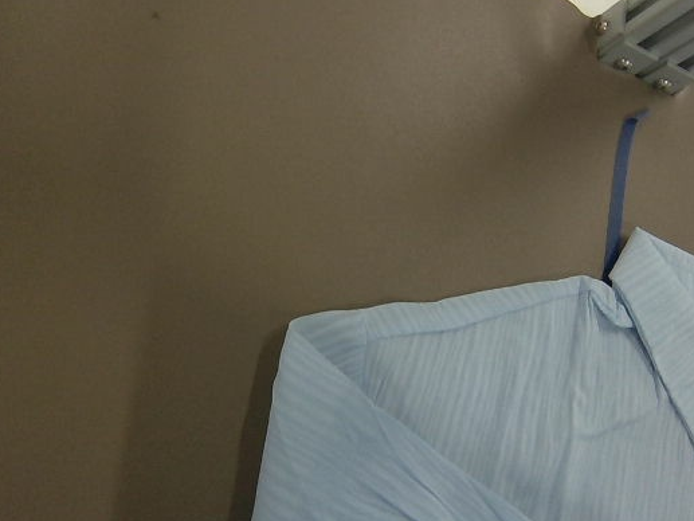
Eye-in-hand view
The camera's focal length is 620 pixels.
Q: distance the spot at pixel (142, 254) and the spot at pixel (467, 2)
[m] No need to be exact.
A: 0.24 m.
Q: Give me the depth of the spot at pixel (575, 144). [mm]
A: 371 mm.
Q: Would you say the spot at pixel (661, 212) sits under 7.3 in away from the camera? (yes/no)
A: No.
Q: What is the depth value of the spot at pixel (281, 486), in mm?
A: 270 mm.
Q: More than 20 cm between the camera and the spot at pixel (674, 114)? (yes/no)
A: Yes.
